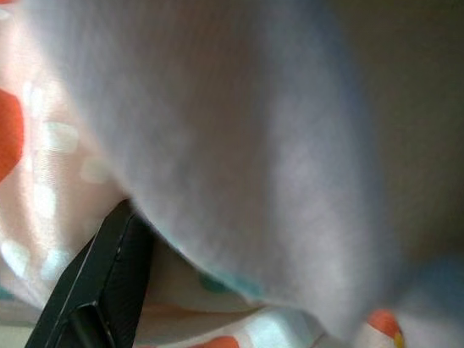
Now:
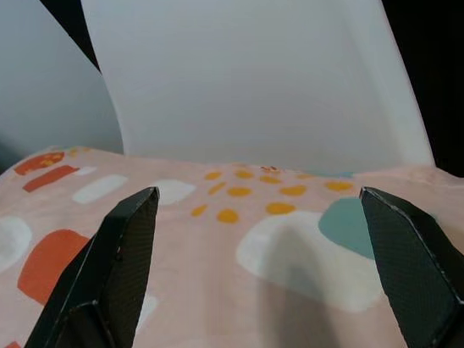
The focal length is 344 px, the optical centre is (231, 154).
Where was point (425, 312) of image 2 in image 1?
on the gripper
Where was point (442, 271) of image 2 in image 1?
on the gripper
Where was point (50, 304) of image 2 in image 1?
on the gripper
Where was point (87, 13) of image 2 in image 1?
out of view
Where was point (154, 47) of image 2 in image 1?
out of view
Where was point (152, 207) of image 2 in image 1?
on the gripper
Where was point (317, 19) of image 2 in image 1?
out of view
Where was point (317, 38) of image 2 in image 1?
out of view
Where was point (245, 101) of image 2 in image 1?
out of view
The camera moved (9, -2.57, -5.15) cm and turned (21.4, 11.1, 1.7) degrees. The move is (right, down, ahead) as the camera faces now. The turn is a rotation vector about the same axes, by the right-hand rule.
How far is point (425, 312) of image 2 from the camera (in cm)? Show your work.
Match in image 1: it moves with the camera, so can't triangulate
Depth by eye ≈ 7.9 cm
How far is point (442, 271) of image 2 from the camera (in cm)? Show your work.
Match in image 1: it moves with the camera, so can't triangulate
Depth by eye ≈ 7.2 cm
